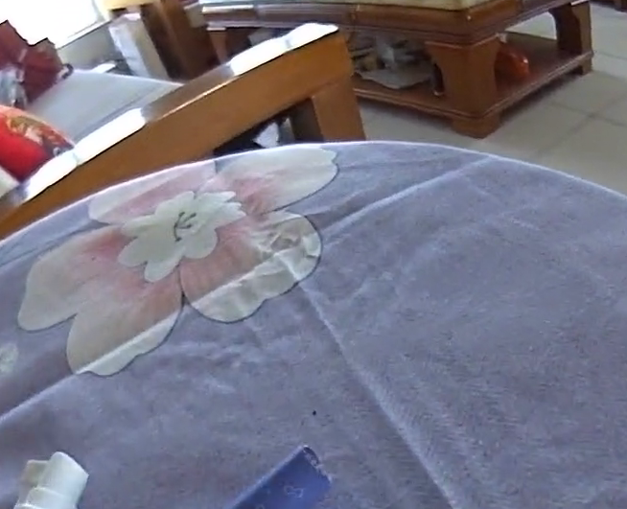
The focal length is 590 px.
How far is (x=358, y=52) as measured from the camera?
2.31m

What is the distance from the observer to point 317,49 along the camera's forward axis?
106.3 cm

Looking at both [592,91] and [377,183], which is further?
[592,91]

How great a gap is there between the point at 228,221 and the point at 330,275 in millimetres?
71

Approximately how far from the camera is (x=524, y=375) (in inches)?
6.70

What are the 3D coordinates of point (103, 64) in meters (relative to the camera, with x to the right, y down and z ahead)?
(-1.169, -1.150, 3.171)

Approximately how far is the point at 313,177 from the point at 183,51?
282.1 centimetres

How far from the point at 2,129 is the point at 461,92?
1.30 m

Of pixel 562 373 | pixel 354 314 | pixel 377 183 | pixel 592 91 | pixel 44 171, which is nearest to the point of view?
pixel 562 373

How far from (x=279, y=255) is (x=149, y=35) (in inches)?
121.52

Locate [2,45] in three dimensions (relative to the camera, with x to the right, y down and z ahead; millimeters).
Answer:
(-1347, -1026, 2308)

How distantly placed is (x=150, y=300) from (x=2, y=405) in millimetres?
80

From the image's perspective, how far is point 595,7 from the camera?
2.72 m

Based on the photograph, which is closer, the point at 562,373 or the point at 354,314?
the point at 562,373

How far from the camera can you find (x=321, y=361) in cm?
19.7

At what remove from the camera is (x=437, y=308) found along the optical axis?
0.20 m

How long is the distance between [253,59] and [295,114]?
14.2 centimetres

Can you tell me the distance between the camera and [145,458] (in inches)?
7.17

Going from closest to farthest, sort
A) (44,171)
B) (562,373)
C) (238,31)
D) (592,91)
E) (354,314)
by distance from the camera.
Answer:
(562,373)
(354,314)
(44,171)
(592,91)
(238,31)

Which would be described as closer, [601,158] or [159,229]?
[159,229]

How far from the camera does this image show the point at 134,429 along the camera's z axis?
0.635 ft

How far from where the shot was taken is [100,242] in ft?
0.98

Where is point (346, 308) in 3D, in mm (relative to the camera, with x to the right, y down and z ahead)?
(12, 19, 213)
